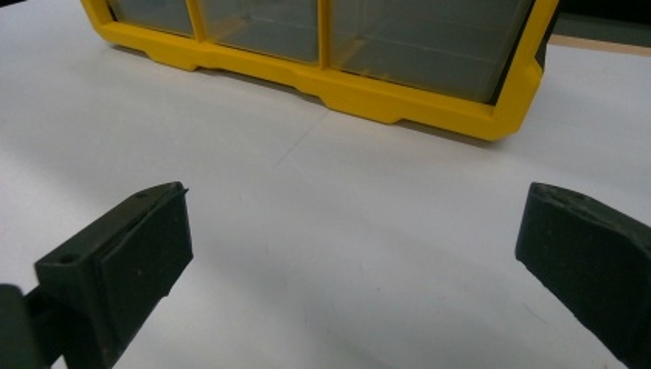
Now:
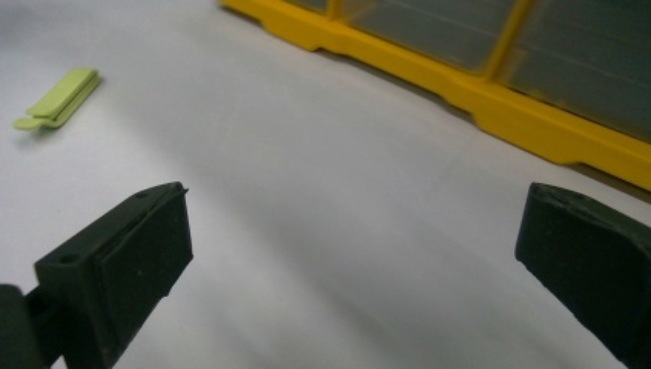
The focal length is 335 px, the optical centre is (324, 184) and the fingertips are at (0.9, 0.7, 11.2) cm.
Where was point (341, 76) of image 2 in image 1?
[215, 86]
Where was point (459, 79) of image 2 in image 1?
[301, 70]
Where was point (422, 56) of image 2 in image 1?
[274, 57]
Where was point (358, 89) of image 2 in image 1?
[229, 95]
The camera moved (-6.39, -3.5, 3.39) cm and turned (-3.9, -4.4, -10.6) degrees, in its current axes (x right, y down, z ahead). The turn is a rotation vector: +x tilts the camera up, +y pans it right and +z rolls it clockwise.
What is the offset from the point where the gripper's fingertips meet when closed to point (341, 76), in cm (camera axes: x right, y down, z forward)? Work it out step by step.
Match in image 1: (215, 86)
Lens distortion: small
Without the rotation = (215, 86) rotated by (3.9, 4.4, 10.6) degrees = (262, 47)
Parallax in x = 262 − 341 = -79 px
Pixels from centre = 262 − 324 = -62 px
Depth = (focal length × move right − pixels from centre × move ahead) ÷ parallax = (335 × (-6.39) − (-62) × 3.39) ÷ (-79) = (-2140.65 − (-210.18)) ÷ (-79) = -1930.47 ÷ (-79) = 24.4 cm
Right of the camera = (x − centre x) × depth ÷ focal length = (341 − 324) × 24.4 ÷ 335 = 1.2 cm
Down from the camera = (y − centre y) × depth ÷ focal length = (76 − 184) × 24.4 ÷ 335 = -7.9 cm
From the fingertips = (right, down, depth) − fingertips = (1.2, -7.9, 24.4) − (0.9, 0.7, 11.2) = (0.3, -8.6, 13.2) cm
Is that point where the fingertips would close? no
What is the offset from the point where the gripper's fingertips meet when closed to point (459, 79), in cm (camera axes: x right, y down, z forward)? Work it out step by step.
Match in image 1: (301, 70)
Lens distortion: small
Without the rotation = (301, 70) rotated by (3.9, 4.4, 10.6) degrees = (350, 44)
Parallax in x = 350 − 459 = -109 px
Pixels from centre = 350 − 324 = 26 px
Depth = (focal length × move right − pixels from centre × move ahead) ÷ parallax = (335 × (-6.39) − 26 × 3.39) ÷ (-109) = (-2140.65 − 88.14) ÷ (-109) = -2228.79 ÷ (-109) = 20.4 cm
Right of the camera = (x − centre x) × depth ÷ focal length = (459 − 324) × 20.4 ÷ 335 = 8.2 cm
Down from the camera = (y − centre y) × depth ÷ focal length = (79 − 184) × 20.4 ÷ 335 = -6.4 cm
From the fingertips = (right, down, depth) − fingertips = (8.2, -6.4, 20.4) − (0.9, 0.7, 11.2) = (7.3, -7.1, 9.2) cm
Is that point where the fingertips would close? no
